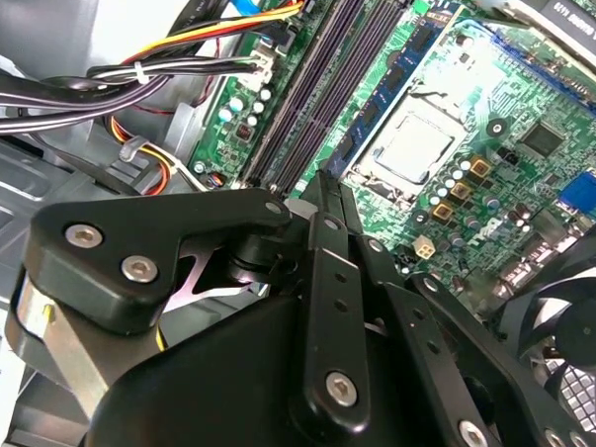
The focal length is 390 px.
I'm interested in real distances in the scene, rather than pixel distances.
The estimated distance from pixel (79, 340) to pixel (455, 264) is 27.5 centimetres.
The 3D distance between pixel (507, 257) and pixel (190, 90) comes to 25.2 centimetres.
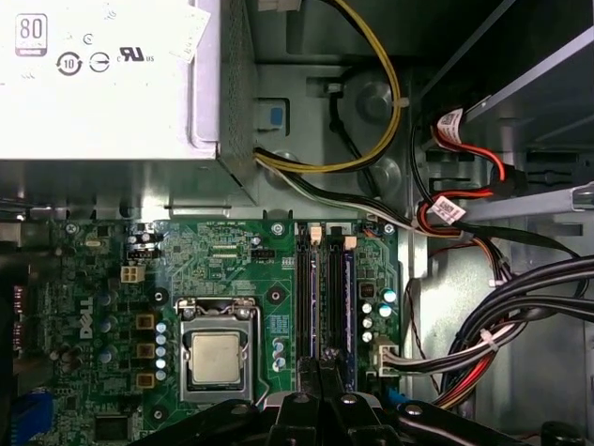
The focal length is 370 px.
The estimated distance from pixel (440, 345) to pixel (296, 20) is 22.4 centimetres.
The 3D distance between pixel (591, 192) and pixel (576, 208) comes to 0.7 centimetres.
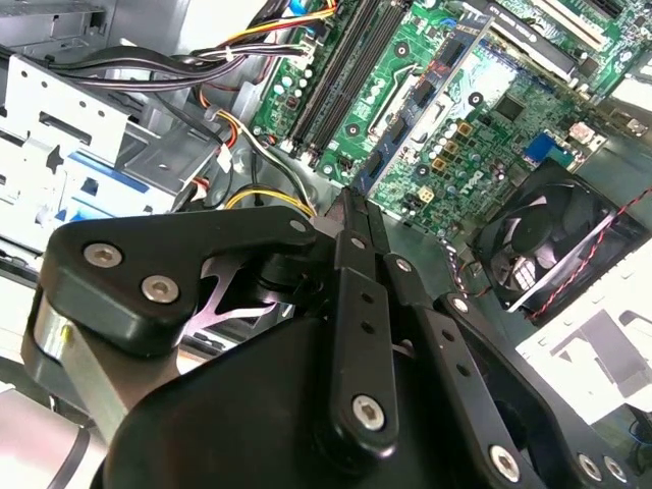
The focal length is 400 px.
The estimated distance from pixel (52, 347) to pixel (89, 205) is 17.9 centimetres.
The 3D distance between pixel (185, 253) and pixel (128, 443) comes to 4.0 centimetres.
